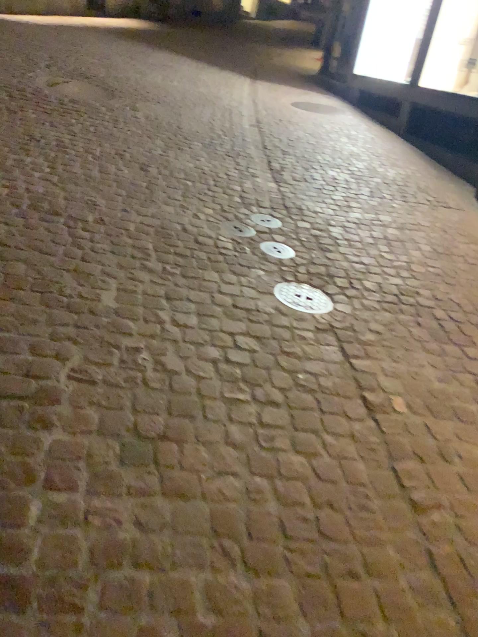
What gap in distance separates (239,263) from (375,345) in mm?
844

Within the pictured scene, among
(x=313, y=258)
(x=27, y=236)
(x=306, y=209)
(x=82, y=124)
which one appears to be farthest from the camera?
(x=82, y=124)

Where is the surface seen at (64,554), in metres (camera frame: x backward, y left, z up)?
(-1.25, 0.41, -0.58)

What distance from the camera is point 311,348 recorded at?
2.23 meters

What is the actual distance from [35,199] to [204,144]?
6.64 feet

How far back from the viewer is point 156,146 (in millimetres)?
4090

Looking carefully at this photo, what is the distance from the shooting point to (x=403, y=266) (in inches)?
125

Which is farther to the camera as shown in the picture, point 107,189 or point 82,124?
point 82,124

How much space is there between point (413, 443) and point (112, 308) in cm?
125

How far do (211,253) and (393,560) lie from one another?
1763mm

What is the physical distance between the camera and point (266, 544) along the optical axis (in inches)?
54.7

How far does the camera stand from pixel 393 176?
4973mm

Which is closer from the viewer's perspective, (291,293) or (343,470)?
(343,470)

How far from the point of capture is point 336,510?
1531 millimetres

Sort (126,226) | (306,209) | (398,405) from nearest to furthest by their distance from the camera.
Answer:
(398,405)
(126,226)
(306,209)

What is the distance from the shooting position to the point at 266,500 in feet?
4.96

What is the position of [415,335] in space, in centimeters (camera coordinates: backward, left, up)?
(-250, -84, -12)

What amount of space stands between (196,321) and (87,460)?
0.86m

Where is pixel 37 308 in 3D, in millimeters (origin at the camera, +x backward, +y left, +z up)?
(-2025, 771, 12)

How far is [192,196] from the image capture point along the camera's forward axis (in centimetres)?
340

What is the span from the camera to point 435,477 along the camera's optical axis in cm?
172

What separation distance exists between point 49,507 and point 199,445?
47cm

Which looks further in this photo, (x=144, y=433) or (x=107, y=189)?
(x=107, y=189)
